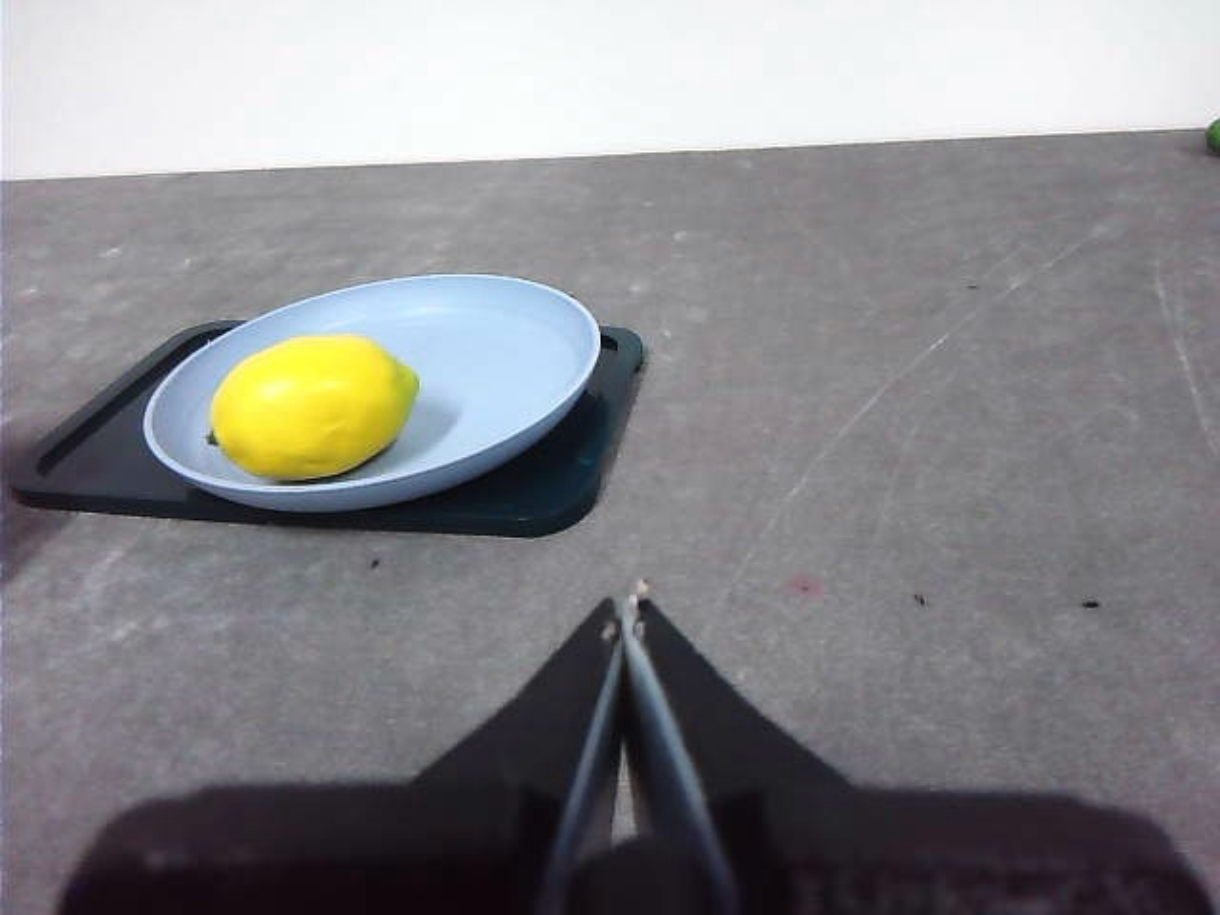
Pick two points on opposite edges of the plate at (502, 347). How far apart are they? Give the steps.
True size ≈ 18.8 cm
Edge pixels: (148, 443), (599, 346)
Apparent size = sqrt((599 - 148)^2 + (443 - 346)^2) = 461 px
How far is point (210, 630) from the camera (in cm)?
30.2
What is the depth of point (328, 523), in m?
0.35
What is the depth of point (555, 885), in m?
0.07
